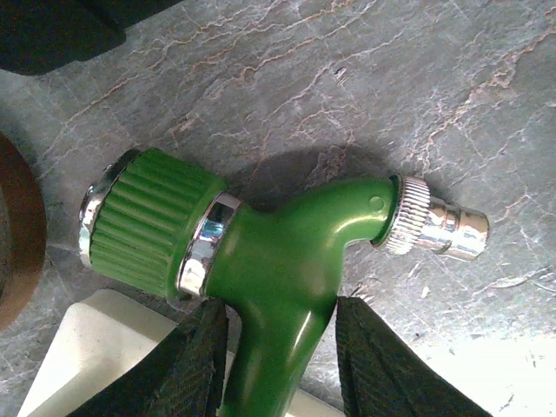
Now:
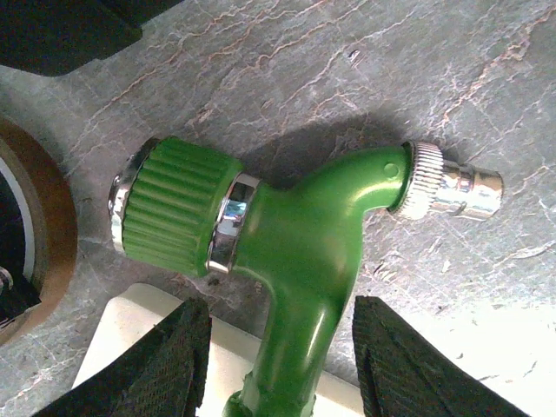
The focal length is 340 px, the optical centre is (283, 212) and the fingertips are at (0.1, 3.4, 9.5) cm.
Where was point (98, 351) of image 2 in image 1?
[58, 365]
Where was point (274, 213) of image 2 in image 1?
[252, 237]
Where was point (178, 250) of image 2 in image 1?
[147, 269]
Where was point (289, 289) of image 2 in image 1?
[264, 313]
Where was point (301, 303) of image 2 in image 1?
[276, 327]
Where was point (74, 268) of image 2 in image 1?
[40, 275]
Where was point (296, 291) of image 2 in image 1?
[271, 315]
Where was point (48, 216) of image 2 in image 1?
[13, 220]
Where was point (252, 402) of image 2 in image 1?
out of view
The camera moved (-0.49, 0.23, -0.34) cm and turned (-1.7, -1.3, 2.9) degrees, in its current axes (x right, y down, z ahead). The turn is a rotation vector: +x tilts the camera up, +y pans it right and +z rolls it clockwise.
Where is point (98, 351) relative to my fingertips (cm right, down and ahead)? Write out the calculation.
Same point in image 1: (58, 365)
Lens distortion: small
Corrected for the turn = (58, 365) rotated by (1.7, 1.3, -2.9) degrees = (79, 362)
Shift in x = 79 - 98 = -19 px
Pixels from centre = 79 - 283 = -204 px
Depth = (focal length × move right - pixels from centre × move ahead) / shift = (340 × (-0.49) - (-204) × (-0.34)) / (-19) = (-166.6 - 69.36) / (-19) = -235.96 / (-19) = 12.4 cm
Right of the camera = (x - centre x) × depth / focal length = (98 - 283) × 12.4 / 340 = -6.7 cm
Down from the camera = (y - centre y) × depth / focal length = (351 - 212) × 12.4 / 340 = 5.1 cm
From the fingertips = (right, down, depth) - fingertips = (-6.7, 5.1, 12.4) - (0.1, 3.4, 9.5) = (-6.8, 1.7, 2.9) cm
Between the fingers? no
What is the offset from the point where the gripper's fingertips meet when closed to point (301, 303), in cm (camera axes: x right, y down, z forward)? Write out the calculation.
Same point in image 1: (276, 327)
Lens distortion: small
Corrected for the turn = (276, 327) rotated by (1.7, 1.3, -2.9) degrees = (289, 316)
Shift in y = 316 - 303 = 13 px
Pixels from centre = 316 - 212 = 104 px
Depth = (focal length × move down - pixels from centre × move ahead) / shift = (340 × 0.23 - 104 × (-0.34)) / 13 = (78.2 - (-35.36)) / 13 = 113.56 / 13 = 8.7 cm
Right of the camera = (x - centre x) × depth / focal length = (301 - 283) × 8.7 / 340 = 0.5 cm
Down from the camera = (y - centre y) × depth / focal length = (303 - 212) × 8.7 / 340 = 2.3 cm
From the fingertips = (right, down, depth) - fingertips = (0.5, 2.3, 8.7) - (0.1, 3.4, 9.5) = (0.4, -1.1, -0.8) cm
Between the fingers? maybe
